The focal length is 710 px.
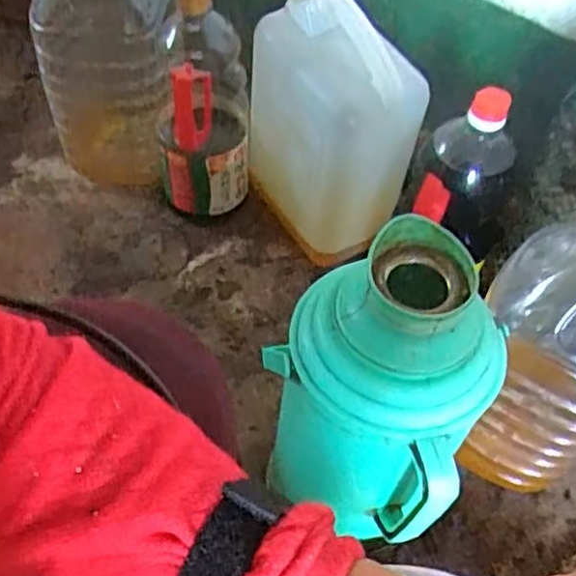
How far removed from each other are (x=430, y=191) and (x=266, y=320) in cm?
25.9

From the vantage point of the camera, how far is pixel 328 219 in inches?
36.11

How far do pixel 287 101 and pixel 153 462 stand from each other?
0.691m

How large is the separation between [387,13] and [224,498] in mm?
895

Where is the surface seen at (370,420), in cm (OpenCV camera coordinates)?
(5.5, 9.2, 48.0)

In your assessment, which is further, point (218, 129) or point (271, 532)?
point (218, 129)

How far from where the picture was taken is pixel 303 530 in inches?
8.79

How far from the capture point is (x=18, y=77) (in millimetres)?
1089

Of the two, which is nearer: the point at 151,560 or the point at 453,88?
the point at 151,560

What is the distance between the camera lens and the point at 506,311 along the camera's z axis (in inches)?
24.49

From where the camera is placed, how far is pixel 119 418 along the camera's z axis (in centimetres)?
23.8

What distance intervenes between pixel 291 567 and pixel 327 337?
291mm

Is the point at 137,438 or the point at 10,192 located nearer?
the point at 137,438

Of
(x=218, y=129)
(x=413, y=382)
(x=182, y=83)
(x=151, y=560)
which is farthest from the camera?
(x=218, y=129)

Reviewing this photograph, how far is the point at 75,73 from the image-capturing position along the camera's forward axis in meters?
0.872

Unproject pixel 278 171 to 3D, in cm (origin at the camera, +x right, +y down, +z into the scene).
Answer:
(-1.5, -13.6, 89.5)

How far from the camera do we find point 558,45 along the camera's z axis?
86.2 centimetres

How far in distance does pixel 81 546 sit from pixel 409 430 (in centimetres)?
30.5

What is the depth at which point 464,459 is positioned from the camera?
746 mm

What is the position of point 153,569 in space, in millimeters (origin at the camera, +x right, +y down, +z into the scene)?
(-43, 91, 215)

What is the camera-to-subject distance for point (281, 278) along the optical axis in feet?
3.016

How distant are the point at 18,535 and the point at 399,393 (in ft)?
1.000

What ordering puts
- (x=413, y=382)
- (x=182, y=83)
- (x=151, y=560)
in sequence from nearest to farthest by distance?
(x=151, y=560), (x=413, y=382), (x=182, y=83)
